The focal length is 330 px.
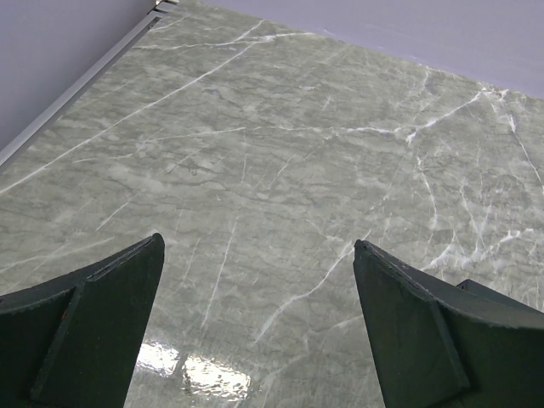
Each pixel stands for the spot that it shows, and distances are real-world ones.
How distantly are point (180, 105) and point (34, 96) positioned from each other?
14.3 centimetres

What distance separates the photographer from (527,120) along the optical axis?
0.395 meters

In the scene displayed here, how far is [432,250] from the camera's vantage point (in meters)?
0.271

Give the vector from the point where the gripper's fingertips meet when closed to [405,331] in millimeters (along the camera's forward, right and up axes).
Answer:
(-57, 44, -18)

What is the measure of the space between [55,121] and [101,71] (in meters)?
0.094

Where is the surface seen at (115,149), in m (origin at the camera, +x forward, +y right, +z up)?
(0.287, -0.135, 0.049)

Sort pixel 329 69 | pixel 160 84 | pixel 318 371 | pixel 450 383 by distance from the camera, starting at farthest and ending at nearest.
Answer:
1. pixel 329 69
2. pixel 160 84
3. pixel 318 371
4. pixel 450 383

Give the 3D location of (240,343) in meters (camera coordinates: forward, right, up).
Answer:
(0.211, -0.020, -0.088)

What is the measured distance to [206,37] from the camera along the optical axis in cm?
40.1

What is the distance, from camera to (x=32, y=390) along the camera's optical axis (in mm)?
71

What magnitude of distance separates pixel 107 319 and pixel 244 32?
410mm

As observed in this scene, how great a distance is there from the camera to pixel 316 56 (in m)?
0.410

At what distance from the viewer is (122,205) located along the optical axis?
0.256 m

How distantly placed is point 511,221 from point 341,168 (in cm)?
16.2

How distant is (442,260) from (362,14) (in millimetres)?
320

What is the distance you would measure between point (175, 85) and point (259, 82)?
0.295ft

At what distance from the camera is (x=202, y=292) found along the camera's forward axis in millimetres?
227

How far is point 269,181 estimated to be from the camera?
0.289 meters

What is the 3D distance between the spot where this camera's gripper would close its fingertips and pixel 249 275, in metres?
0.095

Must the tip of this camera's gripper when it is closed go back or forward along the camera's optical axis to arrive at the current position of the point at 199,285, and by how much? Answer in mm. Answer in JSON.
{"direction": "forward", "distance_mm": 80}

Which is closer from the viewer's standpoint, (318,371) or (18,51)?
(318,371)

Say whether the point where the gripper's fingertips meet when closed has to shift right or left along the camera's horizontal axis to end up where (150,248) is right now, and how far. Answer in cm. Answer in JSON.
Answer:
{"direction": "left", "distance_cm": 4.3}

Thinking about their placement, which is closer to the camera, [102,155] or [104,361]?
[104,361]

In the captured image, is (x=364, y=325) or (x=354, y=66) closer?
(x=364, y=325)

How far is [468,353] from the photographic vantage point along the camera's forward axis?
0.207ft

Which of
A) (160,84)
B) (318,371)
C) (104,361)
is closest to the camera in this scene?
(104,361)

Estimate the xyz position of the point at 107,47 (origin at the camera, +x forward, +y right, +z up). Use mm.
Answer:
(402, -200, 194)
